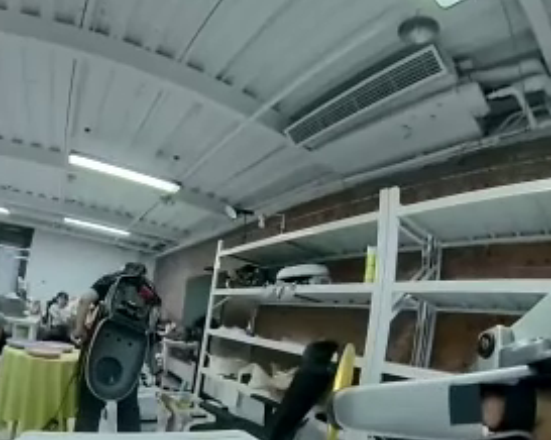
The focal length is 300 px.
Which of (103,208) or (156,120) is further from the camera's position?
(103,208)

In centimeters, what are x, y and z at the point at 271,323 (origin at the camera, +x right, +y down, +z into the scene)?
(-1.7, 114.9, 332.3)

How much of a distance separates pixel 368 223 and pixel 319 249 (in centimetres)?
82.7

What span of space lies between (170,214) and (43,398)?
4103 millimetres

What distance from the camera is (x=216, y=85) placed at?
2.444 metres

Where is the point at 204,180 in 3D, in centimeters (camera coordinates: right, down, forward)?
(-92.3, -55.1, 416.2)

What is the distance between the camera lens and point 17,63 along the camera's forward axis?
6.701 ft

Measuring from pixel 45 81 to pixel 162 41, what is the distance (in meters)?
1.205

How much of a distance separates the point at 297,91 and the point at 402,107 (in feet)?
2.683

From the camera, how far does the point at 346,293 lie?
1987mm

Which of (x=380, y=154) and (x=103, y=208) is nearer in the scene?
(x=380, y=154)

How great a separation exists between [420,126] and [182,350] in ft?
13.792

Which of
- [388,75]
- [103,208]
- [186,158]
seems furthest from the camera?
[103,208]

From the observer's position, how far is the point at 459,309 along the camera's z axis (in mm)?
1935

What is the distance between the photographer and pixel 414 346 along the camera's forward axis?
6.535 feet

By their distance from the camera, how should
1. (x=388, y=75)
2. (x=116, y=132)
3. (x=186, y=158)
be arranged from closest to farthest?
(x=388, y=75), (x=116, y=132), (x=186, y=158)

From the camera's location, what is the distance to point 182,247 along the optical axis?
210.62 inches

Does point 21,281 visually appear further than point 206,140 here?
Yes

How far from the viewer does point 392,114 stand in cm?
222.7

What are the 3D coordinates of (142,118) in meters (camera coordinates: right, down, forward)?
(-1.259, -1.078, 2.954)

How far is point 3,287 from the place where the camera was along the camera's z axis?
3763 mm

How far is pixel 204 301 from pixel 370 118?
9.632ft

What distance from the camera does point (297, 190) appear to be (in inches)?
142.70
